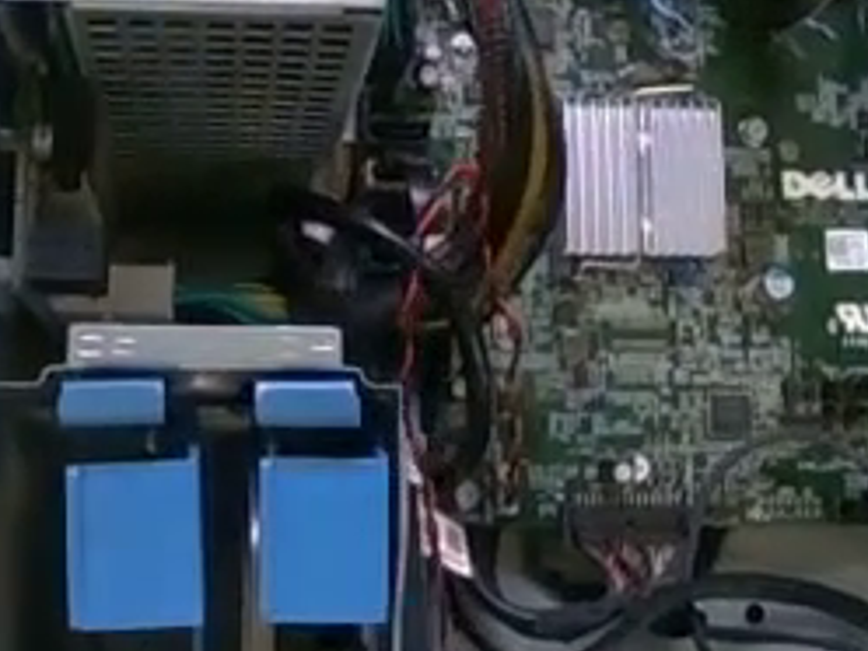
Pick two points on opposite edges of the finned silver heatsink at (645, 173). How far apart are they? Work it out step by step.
Actual span ≈ 4.3 cm
Edges: (645, 99), (645, 257)
Span in the image = 257 - 99 = 158 px
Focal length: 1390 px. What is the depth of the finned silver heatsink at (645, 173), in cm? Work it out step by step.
Depth = focal length * actual span / span in the image = 1390 * 4.3 / 158 = 37.8 cm
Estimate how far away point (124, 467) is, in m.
0.218
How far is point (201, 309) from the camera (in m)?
0.285
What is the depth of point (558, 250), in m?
0.369
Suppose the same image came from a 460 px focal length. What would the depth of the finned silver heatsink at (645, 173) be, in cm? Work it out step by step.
Depth = focal length * actual span / span in the image = 460 * 4.3 / 158 = 12.5 cm
